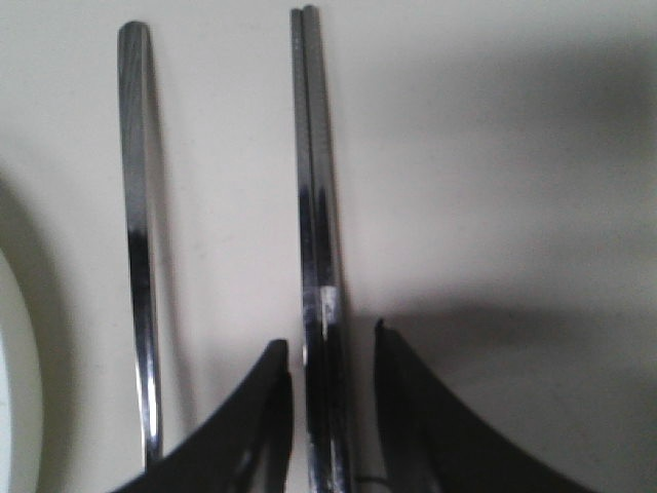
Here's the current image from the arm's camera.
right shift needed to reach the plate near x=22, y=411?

no

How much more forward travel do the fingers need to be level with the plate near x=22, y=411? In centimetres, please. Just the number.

1.5

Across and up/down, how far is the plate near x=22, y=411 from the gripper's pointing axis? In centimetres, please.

left by 8.6, down by 2.4

